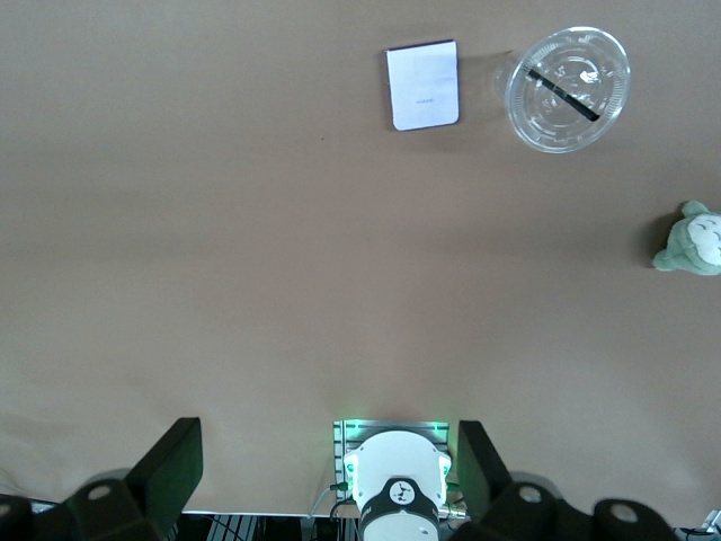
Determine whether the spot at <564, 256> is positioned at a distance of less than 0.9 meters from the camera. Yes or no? yes
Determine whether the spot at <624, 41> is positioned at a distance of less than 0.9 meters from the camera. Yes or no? yes
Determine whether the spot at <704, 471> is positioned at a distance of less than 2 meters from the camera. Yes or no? yes
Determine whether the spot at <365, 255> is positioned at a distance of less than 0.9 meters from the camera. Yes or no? yes
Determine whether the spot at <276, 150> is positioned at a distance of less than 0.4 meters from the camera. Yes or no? no
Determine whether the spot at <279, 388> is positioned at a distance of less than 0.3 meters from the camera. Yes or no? no
